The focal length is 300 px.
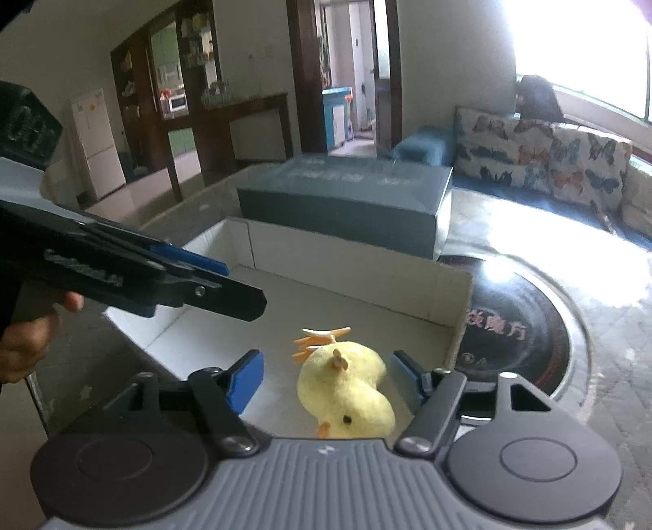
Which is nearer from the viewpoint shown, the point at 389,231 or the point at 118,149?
the point at 389,231

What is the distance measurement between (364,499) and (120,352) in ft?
1.034

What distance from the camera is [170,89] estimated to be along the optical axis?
3.264 meters

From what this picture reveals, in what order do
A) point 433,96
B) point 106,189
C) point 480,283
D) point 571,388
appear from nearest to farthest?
point 571,388 < point 480,283 < point 433,96 < point 106,189

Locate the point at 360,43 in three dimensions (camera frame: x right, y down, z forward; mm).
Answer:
(447, -3233, 3130)

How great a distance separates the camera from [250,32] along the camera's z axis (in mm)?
1871

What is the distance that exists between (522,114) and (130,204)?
3.655 meters

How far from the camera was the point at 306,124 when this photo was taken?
7.742 ft

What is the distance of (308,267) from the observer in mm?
315

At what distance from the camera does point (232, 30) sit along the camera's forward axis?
1.907 meters

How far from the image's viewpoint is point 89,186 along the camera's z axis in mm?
2959

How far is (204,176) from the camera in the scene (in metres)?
3.048

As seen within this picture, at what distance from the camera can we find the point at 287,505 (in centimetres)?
4.1

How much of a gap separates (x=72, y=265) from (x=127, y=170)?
462.8 centimetres

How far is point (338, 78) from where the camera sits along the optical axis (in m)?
3.408

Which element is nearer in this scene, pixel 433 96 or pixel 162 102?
pixel 433 96

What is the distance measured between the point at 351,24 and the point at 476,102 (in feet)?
8.773

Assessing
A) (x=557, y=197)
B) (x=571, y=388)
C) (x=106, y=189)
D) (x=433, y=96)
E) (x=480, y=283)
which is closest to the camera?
(x=571, y=388)

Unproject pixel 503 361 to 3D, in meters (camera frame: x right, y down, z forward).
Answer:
(0.164, 0.074, 0.243)

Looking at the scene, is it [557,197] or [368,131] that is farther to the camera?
[368,131]

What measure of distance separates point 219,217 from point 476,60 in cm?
195.3

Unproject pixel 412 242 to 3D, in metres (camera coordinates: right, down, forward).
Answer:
(0.095, -0.046, 0.330)

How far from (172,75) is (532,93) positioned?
432.8cm
